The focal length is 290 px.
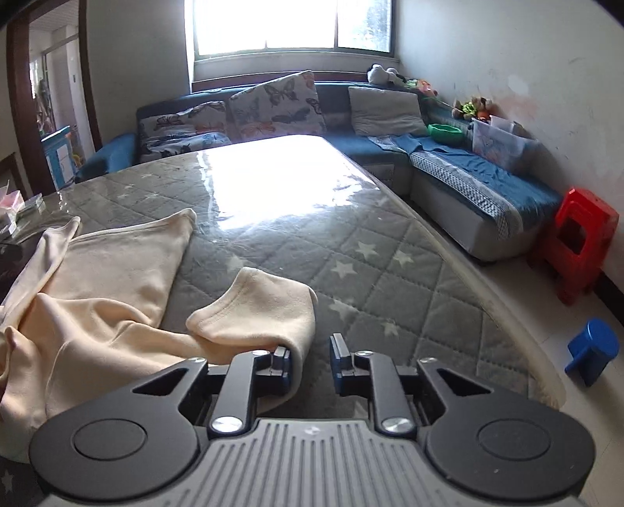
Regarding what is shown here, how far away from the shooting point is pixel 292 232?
297mm

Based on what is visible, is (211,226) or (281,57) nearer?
(211,226)

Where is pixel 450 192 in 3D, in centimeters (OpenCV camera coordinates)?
(71.8, -41.4, 133.0)

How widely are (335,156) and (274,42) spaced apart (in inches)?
100.94

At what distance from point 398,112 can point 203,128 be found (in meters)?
1.405

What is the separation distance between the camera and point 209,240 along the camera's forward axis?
0.942 ft

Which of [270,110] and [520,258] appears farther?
[270,110]

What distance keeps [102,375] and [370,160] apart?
164.2 cm

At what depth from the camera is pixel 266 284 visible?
0.572ft

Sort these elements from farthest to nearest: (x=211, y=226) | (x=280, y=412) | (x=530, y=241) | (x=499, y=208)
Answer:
1. (x=530, y=241)
2. (x=499, y=208)
3. (x=211, y=226)
4. (x=280, y=412)

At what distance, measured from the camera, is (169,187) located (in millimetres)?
405

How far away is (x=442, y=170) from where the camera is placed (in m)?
1.343

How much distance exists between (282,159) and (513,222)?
3.608 ft

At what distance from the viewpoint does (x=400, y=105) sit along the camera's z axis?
6.057ft

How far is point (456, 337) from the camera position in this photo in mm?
193

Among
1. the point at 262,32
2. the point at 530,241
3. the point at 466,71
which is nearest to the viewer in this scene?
the point at 530,241

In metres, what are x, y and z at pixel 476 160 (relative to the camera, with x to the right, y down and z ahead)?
(1.000, -0.681, 1.450)

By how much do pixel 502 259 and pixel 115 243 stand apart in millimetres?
1608

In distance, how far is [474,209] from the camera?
1189 mm

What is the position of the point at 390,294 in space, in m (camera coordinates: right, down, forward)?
(0.064, 0.018, 0.227)

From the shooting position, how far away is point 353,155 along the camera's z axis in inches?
59.68

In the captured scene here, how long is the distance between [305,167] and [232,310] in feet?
1.132

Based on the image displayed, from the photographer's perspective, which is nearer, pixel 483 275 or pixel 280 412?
pixel 280 412
